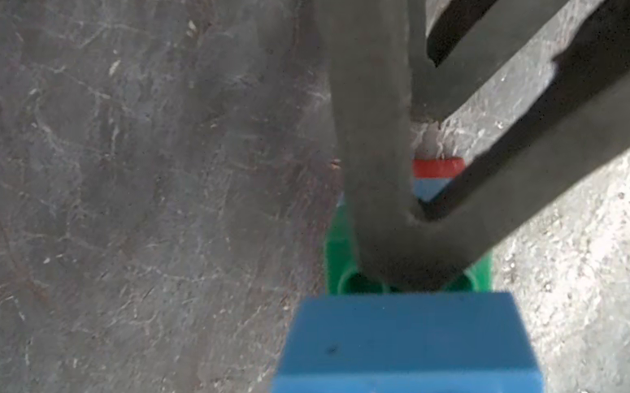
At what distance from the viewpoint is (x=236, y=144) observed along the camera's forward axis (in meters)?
0.160

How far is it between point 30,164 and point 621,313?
0.587 ft

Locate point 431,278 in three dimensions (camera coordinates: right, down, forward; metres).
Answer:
(0.020, 0.013, 0.090)

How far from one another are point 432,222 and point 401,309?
1.3 cm

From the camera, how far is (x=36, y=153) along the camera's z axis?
0.171m

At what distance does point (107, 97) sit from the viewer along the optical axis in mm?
163

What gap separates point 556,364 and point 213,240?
4.34 inches

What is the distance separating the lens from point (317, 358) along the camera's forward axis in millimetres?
75

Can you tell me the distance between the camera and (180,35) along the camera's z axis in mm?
154

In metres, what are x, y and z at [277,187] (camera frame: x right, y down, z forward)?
(-0.010, -0.003, 0.161)

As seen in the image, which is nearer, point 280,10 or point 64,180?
point 280,10

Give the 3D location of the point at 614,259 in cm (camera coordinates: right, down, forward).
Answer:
(8.9, 1.8, 15.0)

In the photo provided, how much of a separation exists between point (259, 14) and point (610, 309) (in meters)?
0.130

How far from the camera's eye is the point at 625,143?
0.066 m

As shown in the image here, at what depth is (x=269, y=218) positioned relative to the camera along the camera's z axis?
16.4 centimetres

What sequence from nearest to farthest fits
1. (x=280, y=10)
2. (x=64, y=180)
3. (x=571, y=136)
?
(x=571, y=136) < (x=280, y=10) < (x=64, y=180)

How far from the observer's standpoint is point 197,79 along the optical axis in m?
0.157

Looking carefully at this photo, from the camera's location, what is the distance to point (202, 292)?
0.174m

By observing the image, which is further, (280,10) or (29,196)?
(29,196)

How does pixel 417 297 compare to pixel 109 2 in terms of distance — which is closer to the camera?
pixel 417 297

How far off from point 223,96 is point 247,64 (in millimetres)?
11

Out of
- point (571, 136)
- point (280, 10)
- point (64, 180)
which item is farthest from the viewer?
point (64, 180)

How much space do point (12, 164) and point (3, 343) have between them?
0.180ft
